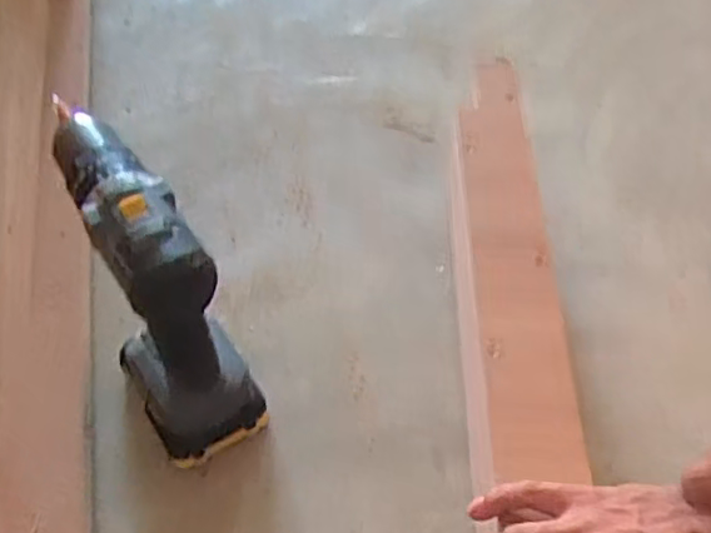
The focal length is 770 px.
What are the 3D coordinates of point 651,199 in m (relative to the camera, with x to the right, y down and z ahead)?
(0.288, -0.065, 0.740)

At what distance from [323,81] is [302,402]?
1.304ft

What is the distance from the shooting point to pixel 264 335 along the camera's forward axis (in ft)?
2.119

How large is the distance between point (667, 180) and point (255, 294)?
42.1cm

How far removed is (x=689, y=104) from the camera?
840mm

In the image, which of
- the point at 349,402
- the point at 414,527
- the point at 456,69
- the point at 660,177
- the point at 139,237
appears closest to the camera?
the point at 139,237

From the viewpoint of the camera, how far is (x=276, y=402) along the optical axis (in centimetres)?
60.3

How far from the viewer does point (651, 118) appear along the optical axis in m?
0.841

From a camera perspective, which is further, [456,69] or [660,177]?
[456,69]

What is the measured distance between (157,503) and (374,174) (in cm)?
38.2

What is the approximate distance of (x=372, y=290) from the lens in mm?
677

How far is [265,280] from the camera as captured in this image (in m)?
0.678

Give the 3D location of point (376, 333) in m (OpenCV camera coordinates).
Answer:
(0.017, 0.056, 0.641)

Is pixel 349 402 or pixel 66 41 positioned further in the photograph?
pixel 66 41

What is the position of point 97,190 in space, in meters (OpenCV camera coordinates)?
(-0.151, -0.044, 0.456)

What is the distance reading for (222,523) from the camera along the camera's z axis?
1.807ft

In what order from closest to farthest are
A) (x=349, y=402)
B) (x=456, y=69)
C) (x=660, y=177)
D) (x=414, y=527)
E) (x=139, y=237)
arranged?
1. (x=139, y=237)
2. (x=414, y=527)
3. (x=349, y=402)
4. (x=660, y=177)
5. (x=456, y=69)

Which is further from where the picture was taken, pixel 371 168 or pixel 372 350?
pixel 371 168

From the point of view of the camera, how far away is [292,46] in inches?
34.07

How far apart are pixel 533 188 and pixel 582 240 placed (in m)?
0.073

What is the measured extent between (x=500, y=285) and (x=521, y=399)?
9.3 cm

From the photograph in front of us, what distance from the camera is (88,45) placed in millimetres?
879

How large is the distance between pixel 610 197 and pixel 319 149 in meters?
0.291
